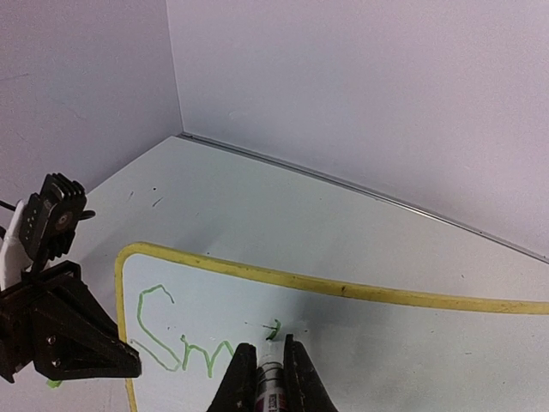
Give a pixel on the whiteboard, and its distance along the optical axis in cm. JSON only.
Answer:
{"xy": [386, 343], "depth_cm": 13.2}

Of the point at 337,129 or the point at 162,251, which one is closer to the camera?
the point at 162,251

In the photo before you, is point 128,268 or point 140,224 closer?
point 128,268

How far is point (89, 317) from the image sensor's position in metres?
0.171

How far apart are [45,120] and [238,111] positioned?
0.375 meters

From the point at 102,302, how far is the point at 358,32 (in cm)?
52.1

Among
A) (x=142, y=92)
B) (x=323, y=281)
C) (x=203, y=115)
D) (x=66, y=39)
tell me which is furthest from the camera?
(x=203, y=115)

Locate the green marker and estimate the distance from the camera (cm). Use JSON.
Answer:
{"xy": [270, 382], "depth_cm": 7.2}

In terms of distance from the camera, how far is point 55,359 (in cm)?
15.2

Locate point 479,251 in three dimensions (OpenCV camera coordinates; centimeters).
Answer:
(33.5, 7.0, 38.6)

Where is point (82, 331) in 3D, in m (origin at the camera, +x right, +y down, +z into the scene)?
(-0.122, 0.082, 0.156)

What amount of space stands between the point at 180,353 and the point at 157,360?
22 millimetres

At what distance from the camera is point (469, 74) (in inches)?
12.53

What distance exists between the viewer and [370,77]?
40.7cm

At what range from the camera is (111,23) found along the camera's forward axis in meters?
0.418

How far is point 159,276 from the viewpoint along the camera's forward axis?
0.156 metres

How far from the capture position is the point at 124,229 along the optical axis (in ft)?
1.429

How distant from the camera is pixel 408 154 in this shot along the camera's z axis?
1.465 feet

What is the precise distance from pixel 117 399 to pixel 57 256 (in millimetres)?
181
